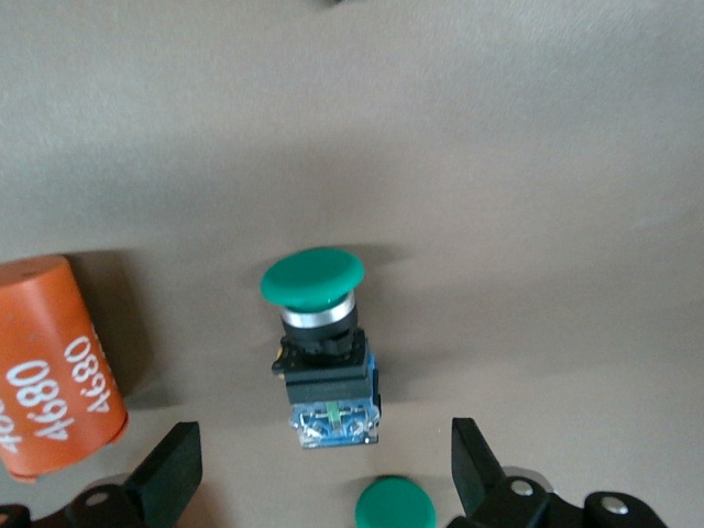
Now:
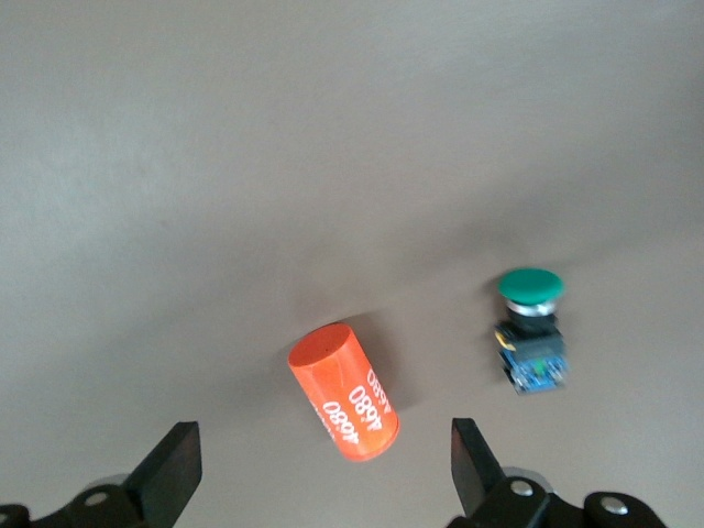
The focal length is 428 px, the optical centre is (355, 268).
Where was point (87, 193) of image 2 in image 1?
out of view
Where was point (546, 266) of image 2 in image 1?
[436, 484]
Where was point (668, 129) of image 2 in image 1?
[630, 368]
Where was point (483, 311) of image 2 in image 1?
[346, 513]
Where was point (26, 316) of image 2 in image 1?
out of view
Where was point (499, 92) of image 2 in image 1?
[411, 276]
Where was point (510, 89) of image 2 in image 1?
[428, 275]
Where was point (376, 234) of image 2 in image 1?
[218, 403]
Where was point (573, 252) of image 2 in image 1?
hidden
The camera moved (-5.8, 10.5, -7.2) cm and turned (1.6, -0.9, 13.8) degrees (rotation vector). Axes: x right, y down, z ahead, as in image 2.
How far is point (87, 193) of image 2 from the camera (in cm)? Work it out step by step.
Same point in image 1: out of view, so can't triangulate
Estimated depth ≈ 25.5 cm
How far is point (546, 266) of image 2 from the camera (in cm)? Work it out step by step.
Same point in image 1: (436, 484)
Lens distortion: small
Corrected for the turn = (436, 484) rotated by (-1.6, 0.9, -13.8) degrees = (496, 473)
Parallax in y = 473 - 266 = 207 px
Pixels from centre = 473 - 268 = 205 px
Depth = (focal length × move down - pixels from centre × move ahead) / parallax = (428 × 10.5 - 205 × (-7.2)) / 207 = (4494 - (-1476)) / 207 = 5970 / 207 = 28.8 cm
